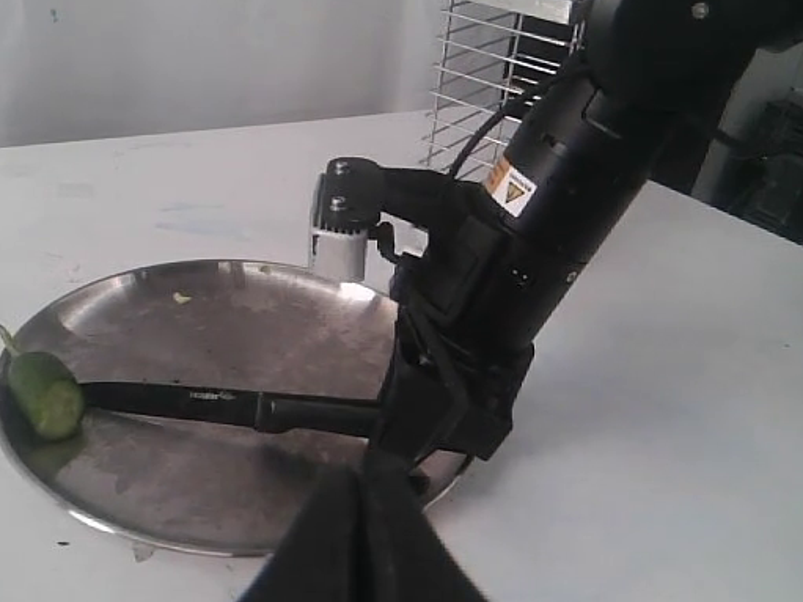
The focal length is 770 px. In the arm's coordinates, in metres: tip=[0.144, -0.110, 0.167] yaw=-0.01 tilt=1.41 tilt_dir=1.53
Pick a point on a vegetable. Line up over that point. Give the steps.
Vegetable: pixel (43, 395)
Where the gripper would land: below the picture
Gap right in the picture ≈ -0.130 m
Gap up in the picture ≈ 0.231 m
Picture right, in the arm's axes = (cos(yaw), sin(yaw)) = (cos(-0.01), sin(-0.01)) = (1.000, -0.010)
Picture up, in the arm's axes = (-sin(yaw), cos(yaw)) = (0.010, 1.000)
Move = gap right * picture right + gap up * picture up = -0.130 * (1.000, -0.010) + 0.231 * (0.010, 1.000) = (-0.128, 0.232) m
New position = tip + move = (0.144, -0.110) + (-0.128, 0.232) = (0.016, 0.122) m
Distance to move = sqrt((-0.128)^2 + 0.232^2) = 0.265 m
Lined up before moving (within 0.02 m)? 0.265 >= 0.02, so no
